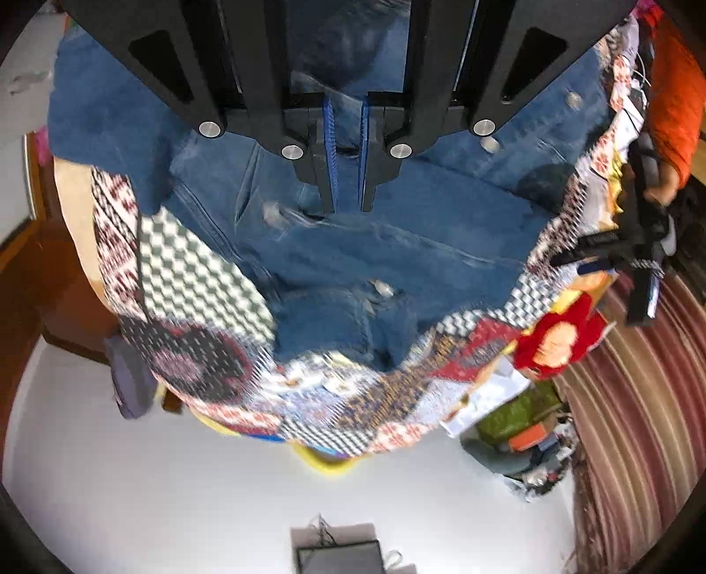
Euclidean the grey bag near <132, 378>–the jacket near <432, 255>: 148.3 cm
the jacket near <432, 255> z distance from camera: 30.9 cm
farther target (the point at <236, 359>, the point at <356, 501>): the point at <356, 501>
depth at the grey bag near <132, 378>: 97.6 cm
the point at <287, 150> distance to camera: 7.5 cm
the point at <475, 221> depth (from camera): 29.0 cm
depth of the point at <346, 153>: 21.1 cm
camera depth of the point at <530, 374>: 65.3 cm
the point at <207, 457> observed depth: 102.2 cm
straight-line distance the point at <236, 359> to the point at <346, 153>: 33.4 cm
